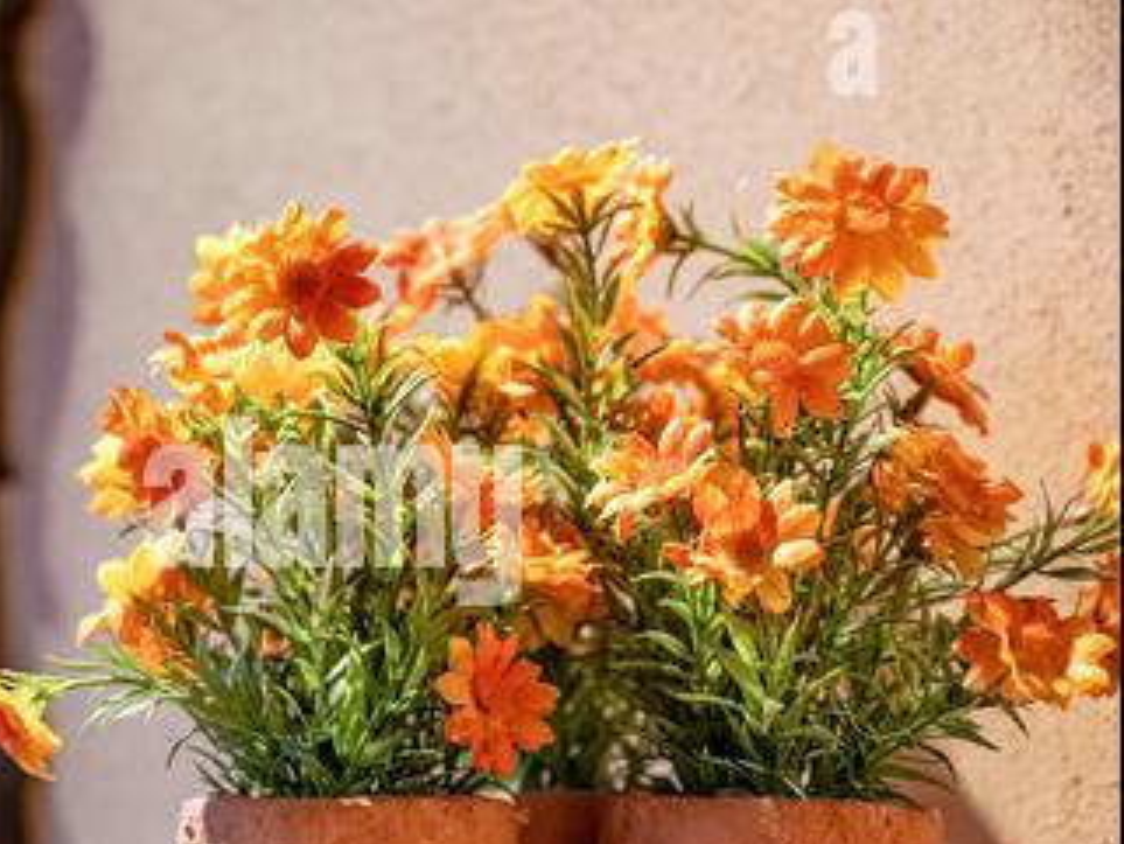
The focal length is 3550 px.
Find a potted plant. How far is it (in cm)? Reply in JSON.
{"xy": [558, 534], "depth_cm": 91.2}
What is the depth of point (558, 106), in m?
1.09
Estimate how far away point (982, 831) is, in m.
0.98
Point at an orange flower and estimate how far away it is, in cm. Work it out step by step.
Pixel: (859, 222)
Endpoints: (775, 201), (943, 239)
Size in pixels = sqrt((943 - 775)^2 + (239 - 201)^2) = 172 px
True size ≈ 4.2 cm
Depth = focal length * true size / size in pixels = 3550 * 4.2 / 172 = 86.7 cm
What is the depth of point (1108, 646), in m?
0.88
